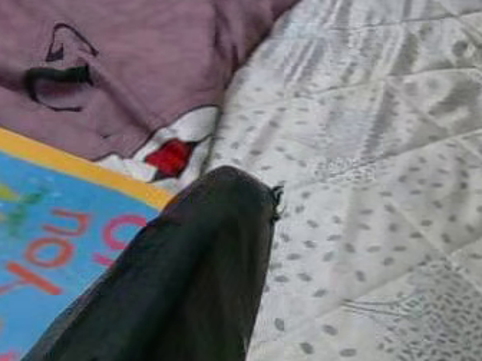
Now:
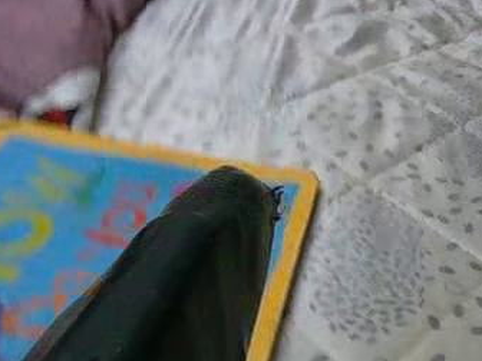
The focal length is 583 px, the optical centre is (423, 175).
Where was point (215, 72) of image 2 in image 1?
[318, 118]
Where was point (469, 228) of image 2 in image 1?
out of view
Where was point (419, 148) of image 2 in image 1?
out of view
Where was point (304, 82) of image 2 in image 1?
[399, 139]
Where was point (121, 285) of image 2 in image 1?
on the gripper
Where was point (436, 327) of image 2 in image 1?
out of view
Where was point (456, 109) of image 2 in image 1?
out of view
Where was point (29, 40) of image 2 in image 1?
[165, 75]
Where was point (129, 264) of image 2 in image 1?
on the gripper
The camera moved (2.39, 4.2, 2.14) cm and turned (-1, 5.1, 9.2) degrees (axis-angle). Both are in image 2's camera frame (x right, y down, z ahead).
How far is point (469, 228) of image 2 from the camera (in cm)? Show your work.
Same point in image 1: out of view, so can't triangulate
Estimated depth ~ 34.5 cm
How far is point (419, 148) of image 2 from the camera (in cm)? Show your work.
Same point in image 1: out of view, so can't triangulate
Estimated depth ~ 40.2 cm
